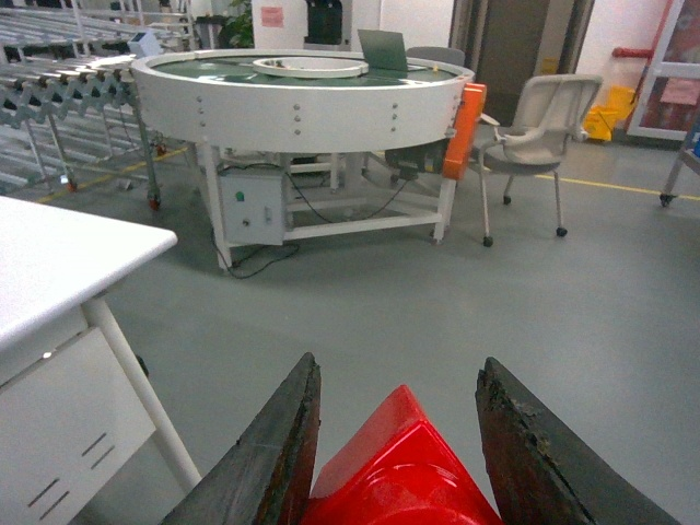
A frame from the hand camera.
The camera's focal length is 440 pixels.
Operator: Say how far pixel (604, 481) is from the red block at (399, 471).
Robot: 3.4 centimetres
Operator: Say whether pixel (177, 86) is located less than 200 centimetres from the camera that shot this. (yes/no)
Robot: Yes
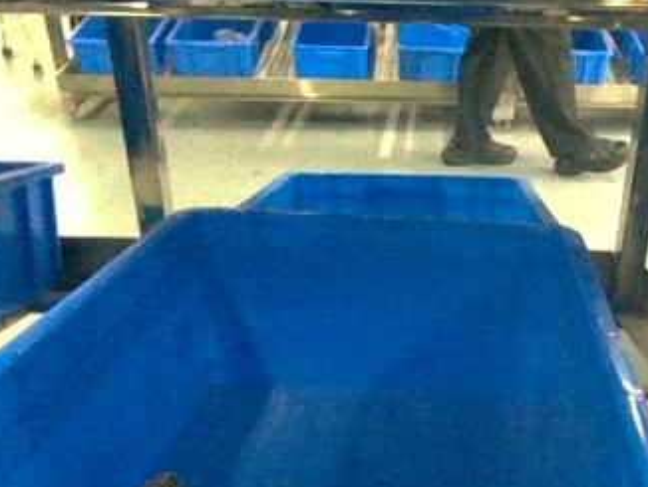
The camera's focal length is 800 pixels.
Operator: Say how far pixel (203, 243) is from pixel (523, 207).
Robot: 43.6 centimetres
Operator: Say whether pixel (332, 394) is located less than 150 centimetres from the camera that shot this. (yes/no)
Robot: Yes
